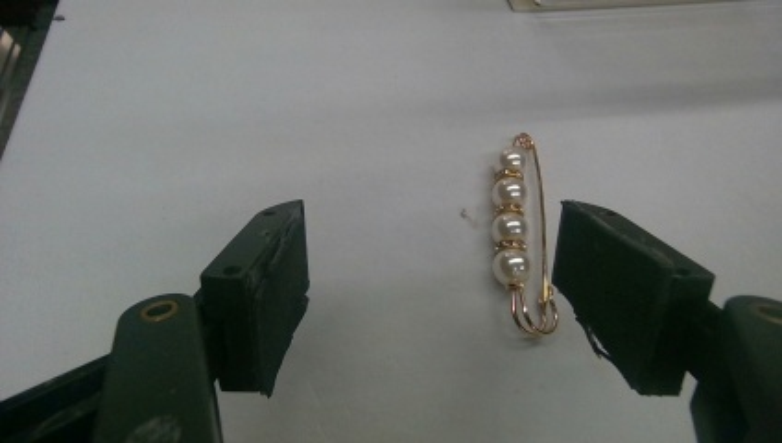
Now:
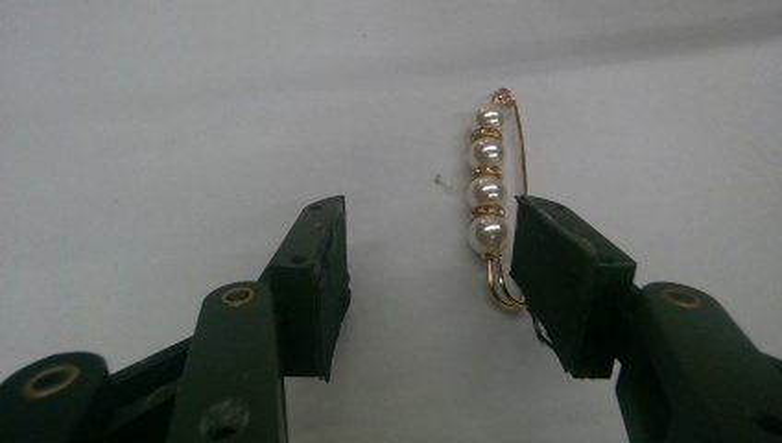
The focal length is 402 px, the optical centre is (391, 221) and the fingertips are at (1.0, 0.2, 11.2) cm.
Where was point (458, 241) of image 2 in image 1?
[482, 271]
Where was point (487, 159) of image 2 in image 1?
[510, 197]
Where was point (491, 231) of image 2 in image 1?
[515, 264]
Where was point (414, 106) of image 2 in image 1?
[441, 144]
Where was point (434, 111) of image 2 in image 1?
[460, 150]
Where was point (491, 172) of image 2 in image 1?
[514, 209]
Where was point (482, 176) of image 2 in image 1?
[506, 213]
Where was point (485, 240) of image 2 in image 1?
[509, 272]
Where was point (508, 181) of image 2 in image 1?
[529, 218]
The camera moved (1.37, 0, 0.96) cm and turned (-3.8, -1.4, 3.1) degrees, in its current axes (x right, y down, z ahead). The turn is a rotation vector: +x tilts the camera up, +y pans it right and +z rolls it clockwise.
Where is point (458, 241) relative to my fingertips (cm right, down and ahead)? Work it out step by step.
In image 1: (482, 271)
Lens distortion: small
With the camera's turn undone = (482, 271) rotated by (3.8, 1.4, -3.1) degrees = (494, 239)
Shift in x = 494 - 458 = 36 px
Pixels from centre = 494 - 391 = 103 px
Depth = (focal length * move right - pixels from centre * move ahead) / shift = (402 * 1.37 - 103 * 0.96) / 36 = (550.74 - 98.88) / 36 = 451.86 / 36 = 12.6 cm
Right of the camera = (x - centre x) * depth / focal length = (458 - 391) * 12.6 / 402 = 2.1 cm
Down from the camera = (y - centre y) * depth / focal length = (241 - 221) * 12.6 / 402 = 0.6 cm
Offset = (right, down, depth) - fingertips = (2.1, 0.6, 12.6) - (1.0, 0.2, 11.2) = (1.1, 0.4, 1.4) cm
Between the fingers? maybe
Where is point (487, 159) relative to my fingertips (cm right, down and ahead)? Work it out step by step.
In image 1: (510, 197)
Lens distortion: small
With the camera's turn undone = (510, 197) rotated by (3.8, 1.4, -3.1) degrees = (519, 163)
Shift in x = 519 - 487 = 32 px
Pixels from centre = 519 - 391 = 128 px
Depth = (focal length * move right - pixels from centre * move ahead) / shift = (402 * 1.37 - 128 * 0.96) / 32 = (550.74 - 122.88) / 32 = 427.86 / 32 = 13.4 cm
Right of the camera = (x - centre x) * depth / focal length = (487 - 391) * 13.4 / 402 = 3.2 cm
Down from the camera = (y - centre y) * depth / focal length = (159 - 221) * 13.4 / 402 = -2.1 cm
Offset = (right, down, depth) - fingertips = (3.2, -2.1, 13.4) - (1.0, 0.2, 11.2) = (2.2, -2.3, 2.2) cm
Between the fingers? no
